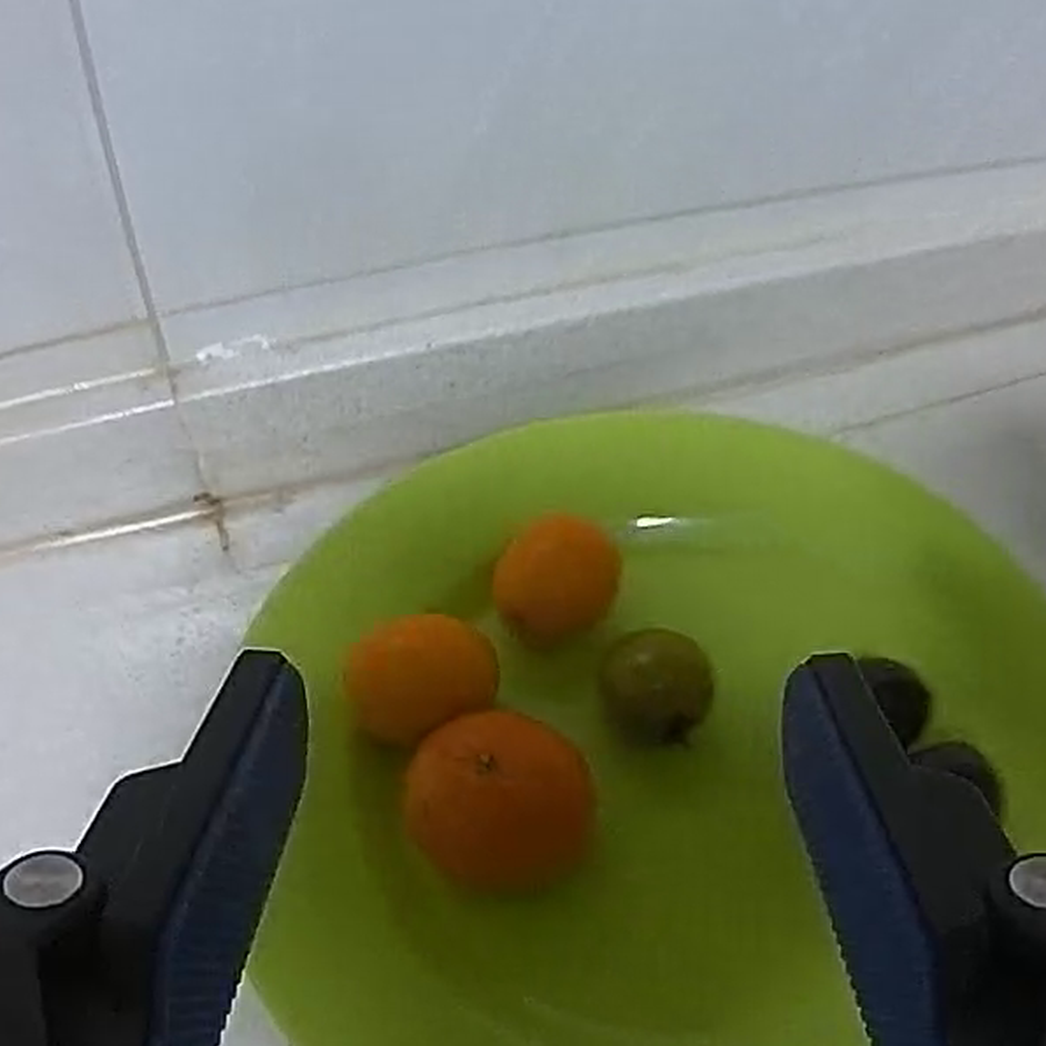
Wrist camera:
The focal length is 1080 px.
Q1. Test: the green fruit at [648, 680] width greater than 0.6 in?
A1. yes

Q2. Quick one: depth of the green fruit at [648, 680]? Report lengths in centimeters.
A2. 24.3 cm

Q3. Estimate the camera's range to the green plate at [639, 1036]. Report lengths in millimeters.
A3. 199 mm

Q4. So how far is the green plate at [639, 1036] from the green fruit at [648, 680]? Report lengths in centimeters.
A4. 8.2 cm

